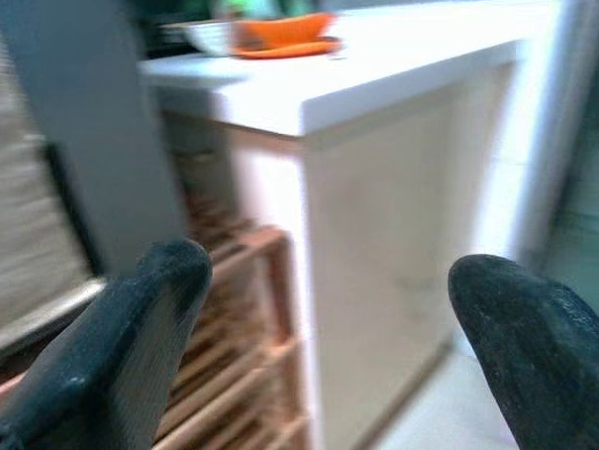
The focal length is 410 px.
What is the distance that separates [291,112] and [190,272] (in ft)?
1.097

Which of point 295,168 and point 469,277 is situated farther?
point 295,168

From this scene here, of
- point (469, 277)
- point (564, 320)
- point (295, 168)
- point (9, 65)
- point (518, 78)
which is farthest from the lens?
point (518, 78)

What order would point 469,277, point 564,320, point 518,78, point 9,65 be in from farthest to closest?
1. point 518,78
2. point 9,65
3. point 469,277
4. point 564,320

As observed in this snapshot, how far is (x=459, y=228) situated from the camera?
0.833 m

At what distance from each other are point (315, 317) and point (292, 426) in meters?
0.227

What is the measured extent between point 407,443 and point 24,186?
88.8 cm

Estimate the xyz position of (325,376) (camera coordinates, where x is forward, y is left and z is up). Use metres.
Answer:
(0.632, -0.040, -0.238)

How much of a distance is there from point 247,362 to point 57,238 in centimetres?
32.1

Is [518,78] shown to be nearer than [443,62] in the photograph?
No

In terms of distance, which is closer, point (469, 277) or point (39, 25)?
point (469, 277)

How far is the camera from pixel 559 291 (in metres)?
0.074

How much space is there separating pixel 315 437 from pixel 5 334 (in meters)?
0.541

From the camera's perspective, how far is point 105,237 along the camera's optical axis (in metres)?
0.343

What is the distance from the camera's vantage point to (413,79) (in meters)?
0.510

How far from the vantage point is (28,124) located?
277 mm

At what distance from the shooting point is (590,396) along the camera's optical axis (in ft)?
0.200

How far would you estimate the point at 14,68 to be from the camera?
10.42 inches

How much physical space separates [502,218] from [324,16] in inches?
22.27

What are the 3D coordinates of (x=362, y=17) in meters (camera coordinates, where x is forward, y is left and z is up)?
(0.955, -0.150, 0.491)

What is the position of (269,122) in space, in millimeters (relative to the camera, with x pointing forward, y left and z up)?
(425, 31, 107)

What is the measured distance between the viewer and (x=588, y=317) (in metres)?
0.068

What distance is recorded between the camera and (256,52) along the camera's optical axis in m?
0.810
